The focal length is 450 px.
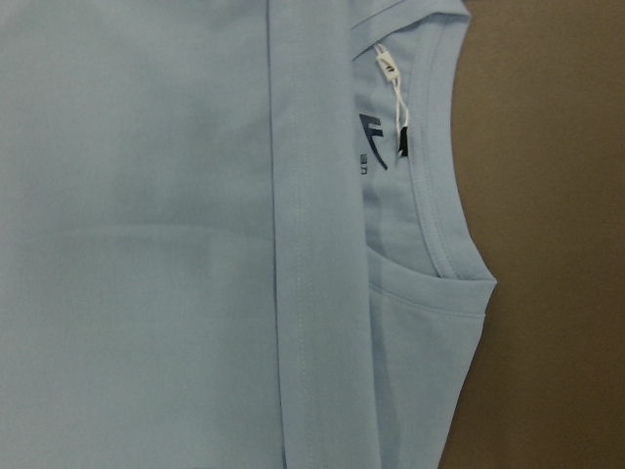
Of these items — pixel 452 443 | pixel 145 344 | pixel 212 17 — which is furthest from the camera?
pixel 212 17

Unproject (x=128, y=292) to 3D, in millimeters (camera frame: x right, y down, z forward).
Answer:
(-104, 33, 254)

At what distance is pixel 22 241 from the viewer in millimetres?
266

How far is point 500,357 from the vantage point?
23.1cm

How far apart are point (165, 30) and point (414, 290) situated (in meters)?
0.22

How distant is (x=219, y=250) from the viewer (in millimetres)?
255

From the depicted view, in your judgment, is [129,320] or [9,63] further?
[9,63]

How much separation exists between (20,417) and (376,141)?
249 millimetres

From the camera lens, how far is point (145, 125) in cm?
27.3

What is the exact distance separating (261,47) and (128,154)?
104 millimetres

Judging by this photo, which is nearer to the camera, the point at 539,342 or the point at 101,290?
the point at 539,342

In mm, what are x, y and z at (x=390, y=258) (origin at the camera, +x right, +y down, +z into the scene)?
(42, 14, 246)

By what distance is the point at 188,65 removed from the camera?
0.28 meters

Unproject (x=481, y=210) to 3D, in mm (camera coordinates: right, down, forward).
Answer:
(92, -12, 247)

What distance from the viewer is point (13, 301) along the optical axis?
0.26 m

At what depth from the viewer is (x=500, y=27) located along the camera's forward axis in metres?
0.27

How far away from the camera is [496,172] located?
0.25 metres

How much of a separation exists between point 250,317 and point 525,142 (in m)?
0.18

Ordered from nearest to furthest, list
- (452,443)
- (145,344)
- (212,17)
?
(452,443) < (145,344) < (212,17)

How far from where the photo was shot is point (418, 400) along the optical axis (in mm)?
229

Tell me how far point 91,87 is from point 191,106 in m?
0.07

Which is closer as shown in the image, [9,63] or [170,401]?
[170,401]

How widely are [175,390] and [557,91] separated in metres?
0.27
